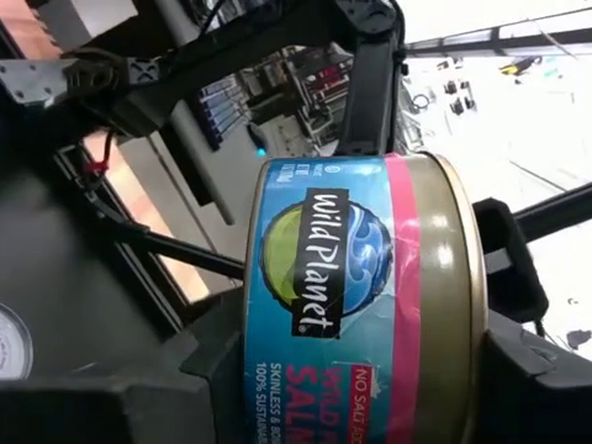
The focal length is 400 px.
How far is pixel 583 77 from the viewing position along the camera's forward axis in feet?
10.444

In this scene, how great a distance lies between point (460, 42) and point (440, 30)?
302mm

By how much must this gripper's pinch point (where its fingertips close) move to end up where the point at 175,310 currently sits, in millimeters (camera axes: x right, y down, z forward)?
(-195, 113, 498)

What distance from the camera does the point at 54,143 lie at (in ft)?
1.595

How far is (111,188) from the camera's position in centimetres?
56.6

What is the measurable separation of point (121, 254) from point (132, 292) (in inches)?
2.14

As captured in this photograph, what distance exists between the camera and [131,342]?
19.91 inches

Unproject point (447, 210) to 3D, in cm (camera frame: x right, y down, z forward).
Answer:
(3.1, -0.2, 8.1)

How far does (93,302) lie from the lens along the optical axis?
47.2cm

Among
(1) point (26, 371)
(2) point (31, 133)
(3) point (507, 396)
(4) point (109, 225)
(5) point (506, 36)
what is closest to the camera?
(3) point (507, 396)

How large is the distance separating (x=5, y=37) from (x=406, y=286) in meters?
0.605

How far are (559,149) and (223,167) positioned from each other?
144.00 inches

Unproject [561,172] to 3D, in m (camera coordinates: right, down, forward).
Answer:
(2.394, -0.450, 3.515)

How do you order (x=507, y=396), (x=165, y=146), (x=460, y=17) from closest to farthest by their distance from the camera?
(x=507, y=396)
(x=165, y=146)
(x=460, y=17)

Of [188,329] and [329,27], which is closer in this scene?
[188,329]

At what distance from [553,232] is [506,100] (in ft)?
13.531

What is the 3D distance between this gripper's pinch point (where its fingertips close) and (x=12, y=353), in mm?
348

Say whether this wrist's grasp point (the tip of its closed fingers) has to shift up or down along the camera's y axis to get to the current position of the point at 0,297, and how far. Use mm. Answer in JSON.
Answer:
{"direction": "down", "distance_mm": 50}

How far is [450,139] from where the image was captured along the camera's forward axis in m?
4.584

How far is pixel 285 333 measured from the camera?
0.074 m

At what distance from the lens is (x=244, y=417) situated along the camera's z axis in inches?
3.01

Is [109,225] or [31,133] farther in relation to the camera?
[109,225]

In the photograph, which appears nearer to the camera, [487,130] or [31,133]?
[31,133]

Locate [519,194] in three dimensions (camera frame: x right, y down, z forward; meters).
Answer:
(2.241, -0.278, 3.926)

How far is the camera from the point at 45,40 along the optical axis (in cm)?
58.1

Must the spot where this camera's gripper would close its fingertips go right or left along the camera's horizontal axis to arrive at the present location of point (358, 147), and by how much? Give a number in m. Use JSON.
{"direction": "right", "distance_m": 0.038}

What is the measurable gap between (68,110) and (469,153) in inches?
182.23
